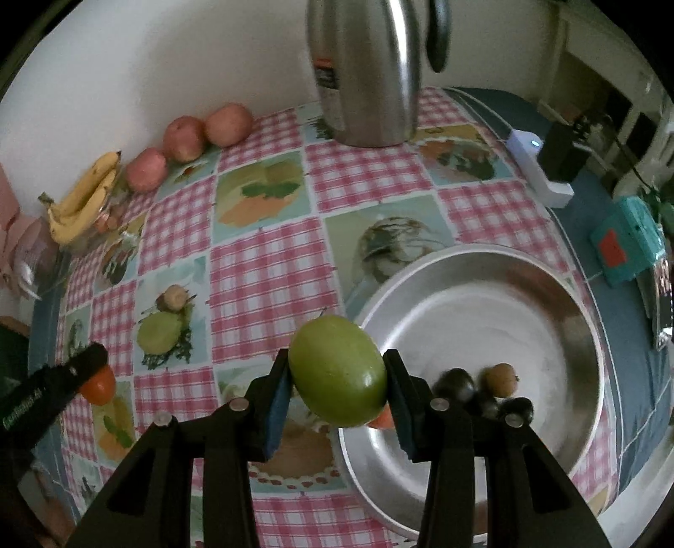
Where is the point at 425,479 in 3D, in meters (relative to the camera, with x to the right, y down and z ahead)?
(0.067, 0.143, 0.148)

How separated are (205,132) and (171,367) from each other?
1.062 feet

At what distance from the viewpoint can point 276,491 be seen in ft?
0.522

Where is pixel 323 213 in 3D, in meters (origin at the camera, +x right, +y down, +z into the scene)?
(-0.013, -0.075, 0.246)

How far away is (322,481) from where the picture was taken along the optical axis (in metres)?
0.160

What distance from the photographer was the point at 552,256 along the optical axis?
0.195 meters

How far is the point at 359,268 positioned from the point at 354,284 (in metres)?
0.015

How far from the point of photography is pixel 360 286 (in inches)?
8.41

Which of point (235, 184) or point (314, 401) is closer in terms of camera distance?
point (314, 401)

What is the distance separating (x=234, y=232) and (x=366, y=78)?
214mm

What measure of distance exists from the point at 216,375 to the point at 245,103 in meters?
0.393

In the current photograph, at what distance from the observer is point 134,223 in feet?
0.983

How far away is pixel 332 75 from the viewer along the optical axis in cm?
19.7

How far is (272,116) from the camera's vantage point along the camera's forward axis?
0.338m

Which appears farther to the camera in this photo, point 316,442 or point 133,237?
point 133,237

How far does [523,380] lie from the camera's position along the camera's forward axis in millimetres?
163

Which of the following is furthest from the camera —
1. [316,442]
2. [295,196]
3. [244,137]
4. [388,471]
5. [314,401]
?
[244,137]
